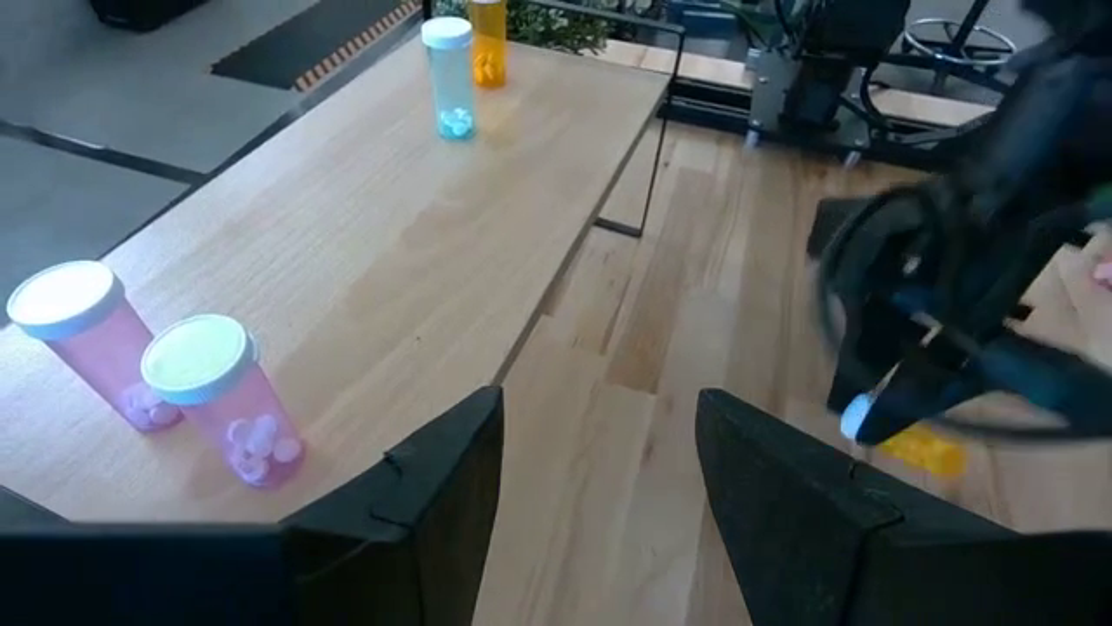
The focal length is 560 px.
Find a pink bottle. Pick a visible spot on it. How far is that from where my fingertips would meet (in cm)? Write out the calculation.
Where the fingertips would meet: pixel (611, 416), depth ≈ 11.0 cm
Pink bottle: pixel (72, 310), depth ≈ 15.8 cm
Ahead = object depth - fingertip depth = 15.8 - 11.0 = 4.8 cm
Right of the fingertips ≈ -14.8 cm
Down from the fingertips ≈ -2.1 cm
Total distance = sqrt(ahead^2 + right^2 + down^2) = sqrt(4.8^2 + (-14.8)^2 + (-2.1)^2) = 15.7 cm
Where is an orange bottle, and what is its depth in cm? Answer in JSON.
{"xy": [489, 72], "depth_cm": 37.7}
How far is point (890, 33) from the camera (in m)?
0.533
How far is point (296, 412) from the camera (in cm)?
21.1
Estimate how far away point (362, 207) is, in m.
0.294
